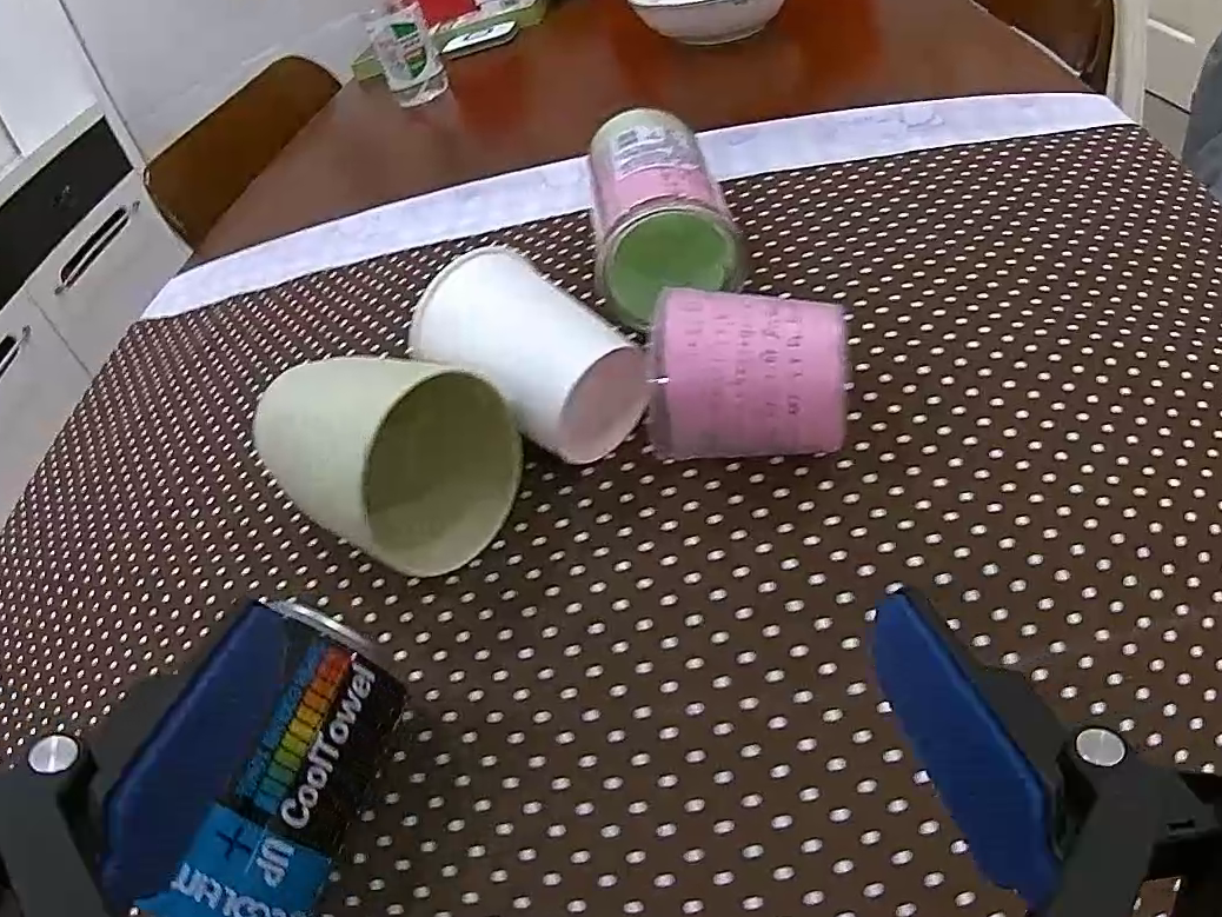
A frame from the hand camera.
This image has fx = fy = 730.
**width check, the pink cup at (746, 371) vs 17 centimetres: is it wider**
no

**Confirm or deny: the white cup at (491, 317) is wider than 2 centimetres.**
yes

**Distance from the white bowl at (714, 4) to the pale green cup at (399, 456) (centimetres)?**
approximately 53 centimetres

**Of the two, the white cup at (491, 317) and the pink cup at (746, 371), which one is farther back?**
the white cup

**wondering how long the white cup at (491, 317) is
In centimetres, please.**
approximately 11 centimetres

